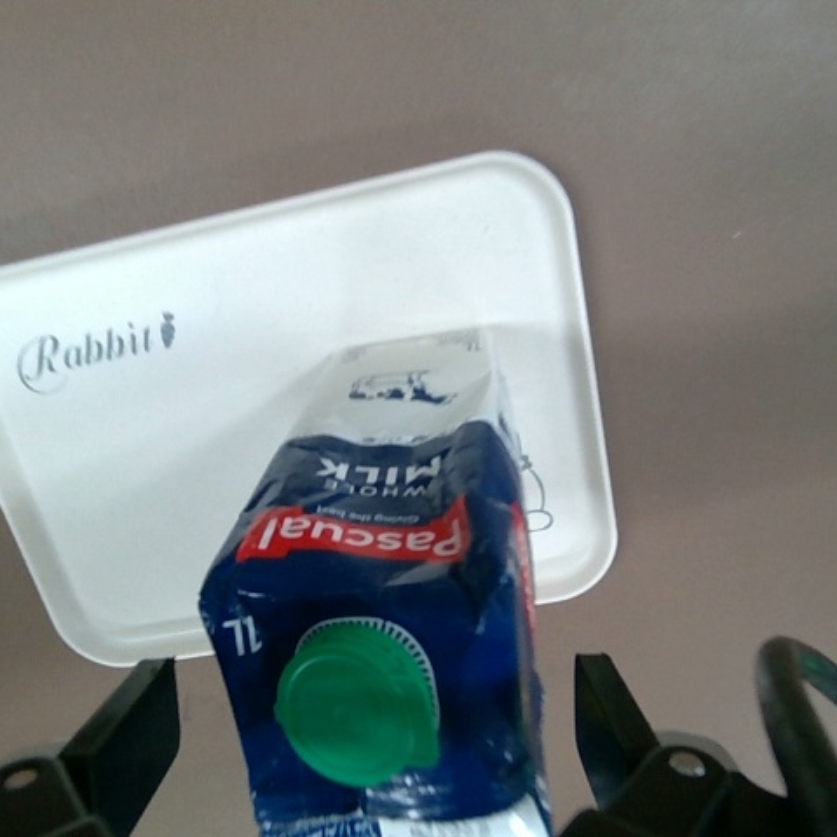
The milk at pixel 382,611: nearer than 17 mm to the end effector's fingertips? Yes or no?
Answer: no
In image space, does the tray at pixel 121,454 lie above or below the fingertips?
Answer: above
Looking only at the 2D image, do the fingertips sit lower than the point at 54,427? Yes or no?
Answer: yes
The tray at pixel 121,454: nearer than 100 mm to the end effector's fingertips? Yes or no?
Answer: no
